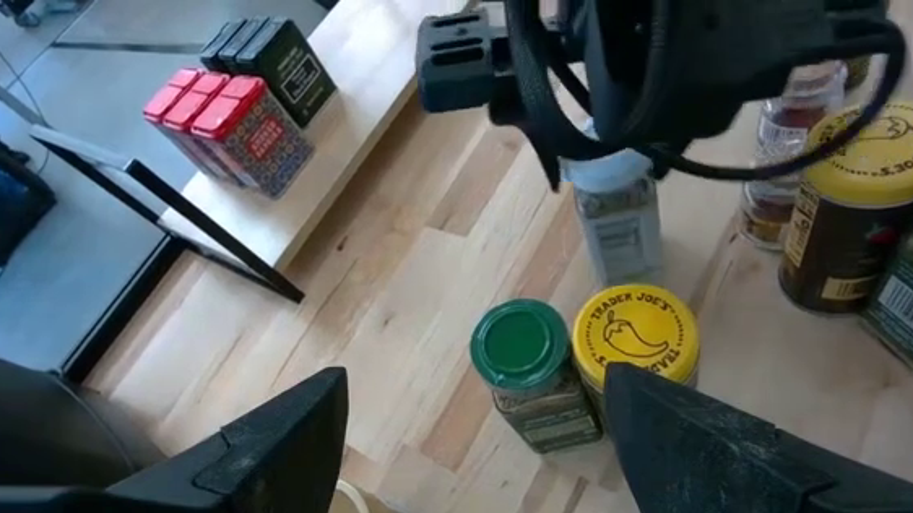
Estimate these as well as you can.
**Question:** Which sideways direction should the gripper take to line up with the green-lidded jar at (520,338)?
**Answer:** right

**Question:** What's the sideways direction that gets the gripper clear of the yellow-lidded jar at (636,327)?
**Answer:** left

